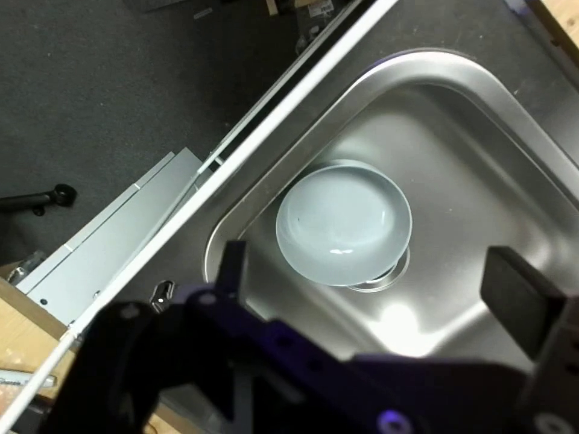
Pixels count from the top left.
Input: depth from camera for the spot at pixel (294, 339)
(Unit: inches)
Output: 3.7 inches
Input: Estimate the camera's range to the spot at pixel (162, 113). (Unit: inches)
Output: 53.8 inches
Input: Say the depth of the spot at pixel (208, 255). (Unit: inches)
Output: 19.9 inches
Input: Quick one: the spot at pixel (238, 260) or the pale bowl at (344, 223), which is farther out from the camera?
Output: The pale bowl at (344, 223)
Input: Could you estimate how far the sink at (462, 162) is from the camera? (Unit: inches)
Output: 23.9 inches
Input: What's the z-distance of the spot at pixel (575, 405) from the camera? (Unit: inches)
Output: 3.0 inches
